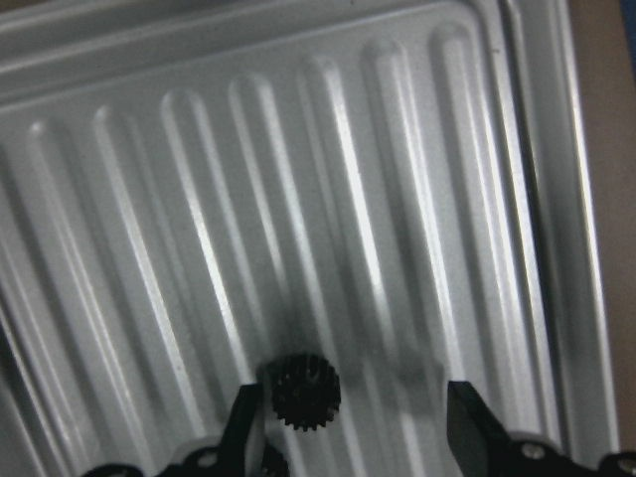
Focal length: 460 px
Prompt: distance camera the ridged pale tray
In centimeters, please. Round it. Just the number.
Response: 14

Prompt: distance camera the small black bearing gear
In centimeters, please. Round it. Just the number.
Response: 15

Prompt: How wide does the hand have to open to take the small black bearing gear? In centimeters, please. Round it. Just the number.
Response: 2

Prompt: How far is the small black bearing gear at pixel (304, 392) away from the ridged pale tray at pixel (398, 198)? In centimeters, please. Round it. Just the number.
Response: 7

